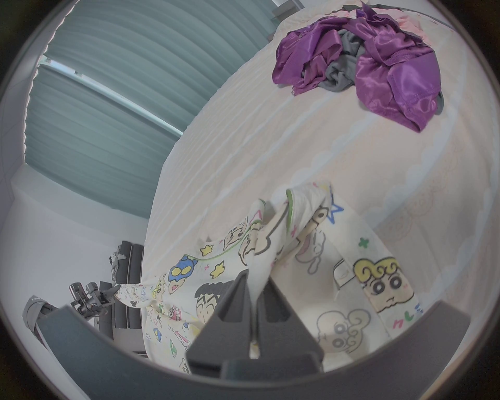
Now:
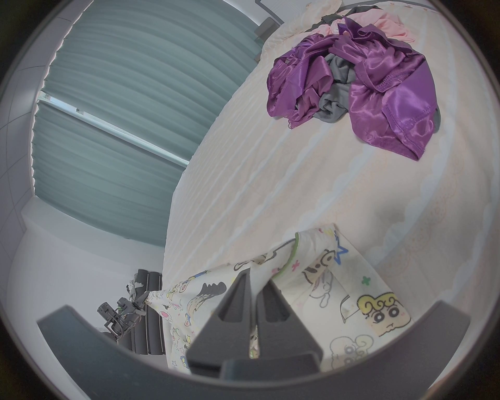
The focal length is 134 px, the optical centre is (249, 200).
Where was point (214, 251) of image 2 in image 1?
[198, 214]
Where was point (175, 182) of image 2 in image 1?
[167, 153]
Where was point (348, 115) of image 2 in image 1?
[353, 86]
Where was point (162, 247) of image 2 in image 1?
[147, 219]
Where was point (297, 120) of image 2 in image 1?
[301, 87]
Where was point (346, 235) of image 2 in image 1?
[342, 194]
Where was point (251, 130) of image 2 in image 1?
[252, 98]
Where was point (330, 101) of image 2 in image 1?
[337, 70]
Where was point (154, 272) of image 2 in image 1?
[138, 244]
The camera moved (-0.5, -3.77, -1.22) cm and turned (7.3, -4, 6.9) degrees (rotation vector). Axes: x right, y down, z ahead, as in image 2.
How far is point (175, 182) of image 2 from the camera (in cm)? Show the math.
Match in image 1: (167, 153)
Lens distortion: too large to triangulate
Estimated depth ≈ 158.3 cm
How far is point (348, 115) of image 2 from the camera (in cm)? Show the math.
Match in image 1: (353, 86)
Lens distortion: too large to triangulate
Estimated depth ≈ 14.7 cm
